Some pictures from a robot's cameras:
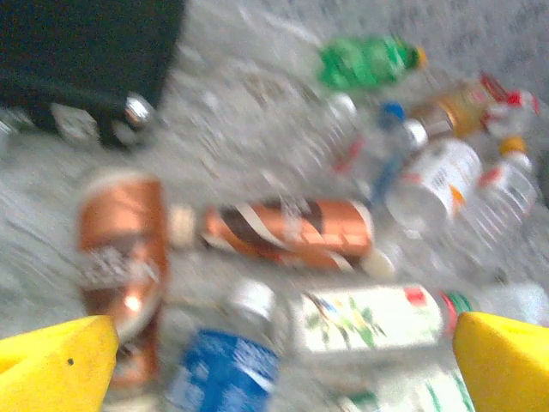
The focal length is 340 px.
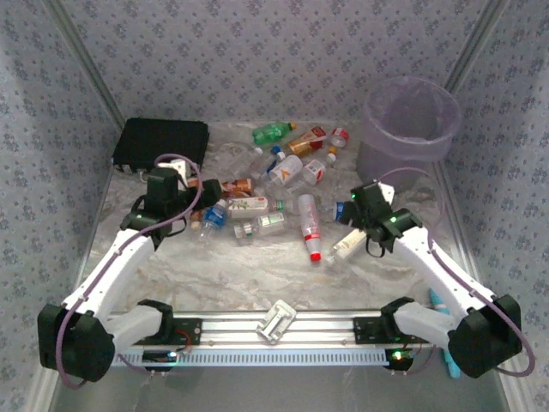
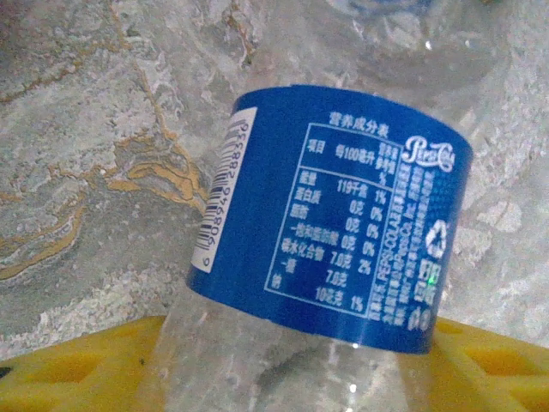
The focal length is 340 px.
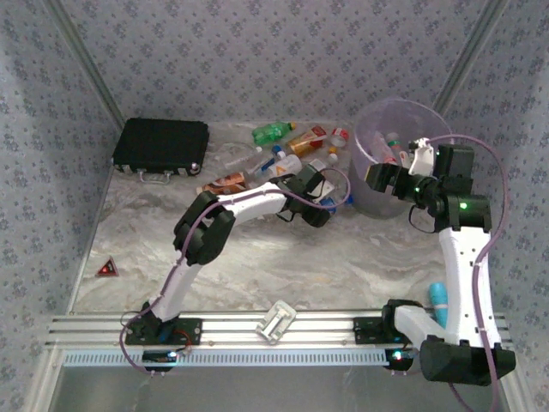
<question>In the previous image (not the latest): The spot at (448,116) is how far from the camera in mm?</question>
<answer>120 mm</answer>
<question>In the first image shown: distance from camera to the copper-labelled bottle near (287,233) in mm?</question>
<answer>261 mm</answer>
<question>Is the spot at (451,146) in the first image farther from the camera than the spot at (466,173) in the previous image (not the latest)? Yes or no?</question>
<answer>Yes</answer>
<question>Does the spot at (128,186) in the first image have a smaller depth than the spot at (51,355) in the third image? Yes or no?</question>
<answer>No</answer>
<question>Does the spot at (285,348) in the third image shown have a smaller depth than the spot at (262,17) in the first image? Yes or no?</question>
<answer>Yes</answer>
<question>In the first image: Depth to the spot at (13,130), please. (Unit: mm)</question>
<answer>264 mm</answer>
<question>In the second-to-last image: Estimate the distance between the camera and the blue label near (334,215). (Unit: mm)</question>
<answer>55 mm</answer>
